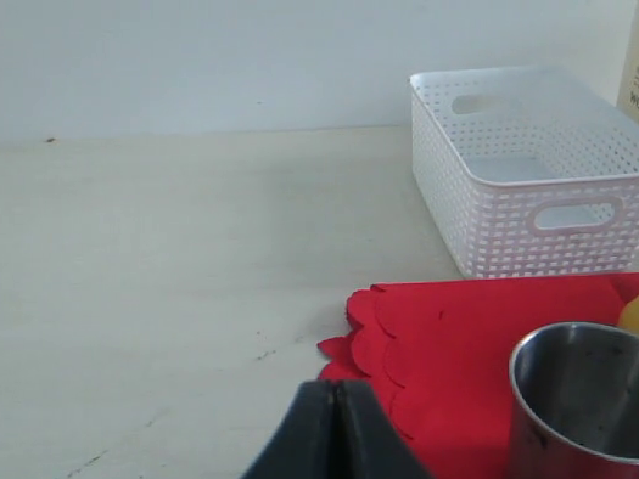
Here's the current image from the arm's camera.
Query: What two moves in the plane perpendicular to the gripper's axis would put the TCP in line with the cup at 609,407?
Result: You'd move 13.1 cm right and 9.4 cm down.
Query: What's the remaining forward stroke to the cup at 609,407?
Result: 14.7 cm more.
